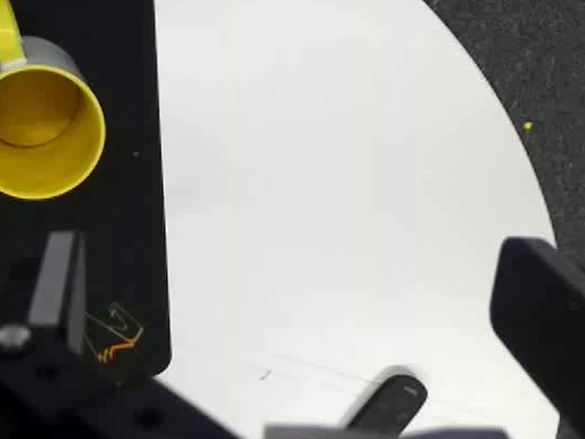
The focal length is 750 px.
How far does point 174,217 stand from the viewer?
579 mm

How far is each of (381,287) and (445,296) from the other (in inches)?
2.63

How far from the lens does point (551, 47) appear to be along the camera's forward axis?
62.02 inches

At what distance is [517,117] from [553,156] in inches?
5.48

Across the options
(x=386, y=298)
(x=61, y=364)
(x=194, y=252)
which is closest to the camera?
(x=61, y=364)

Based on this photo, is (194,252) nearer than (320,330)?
Yes

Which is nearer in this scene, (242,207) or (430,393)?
(242,207)

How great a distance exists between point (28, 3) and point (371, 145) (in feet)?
0.952

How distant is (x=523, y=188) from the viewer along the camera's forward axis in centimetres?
69.3

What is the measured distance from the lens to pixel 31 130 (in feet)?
1.639

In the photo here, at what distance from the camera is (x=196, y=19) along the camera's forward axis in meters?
0.523

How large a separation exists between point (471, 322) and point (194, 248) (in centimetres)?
28.1

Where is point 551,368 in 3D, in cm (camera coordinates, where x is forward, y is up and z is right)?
(15.3, -2.7, 4.6)

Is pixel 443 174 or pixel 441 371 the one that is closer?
pixel 443 174

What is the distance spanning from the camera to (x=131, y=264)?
580 mm

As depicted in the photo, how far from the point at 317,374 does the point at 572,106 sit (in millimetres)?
1157

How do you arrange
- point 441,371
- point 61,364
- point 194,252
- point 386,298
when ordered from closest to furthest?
point 61,364 → point 194,252 → point 386,298 → point 441,371

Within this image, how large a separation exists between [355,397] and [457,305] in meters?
0.124

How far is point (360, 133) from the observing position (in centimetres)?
61.2

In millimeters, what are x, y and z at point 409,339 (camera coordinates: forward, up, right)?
(717, -106, 100)

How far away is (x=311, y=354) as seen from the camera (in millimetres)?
683

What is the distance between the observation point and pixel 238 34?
0.540 metres

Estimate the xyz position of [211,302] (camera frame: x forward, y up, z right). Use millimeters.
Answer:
(623, -68, -67)
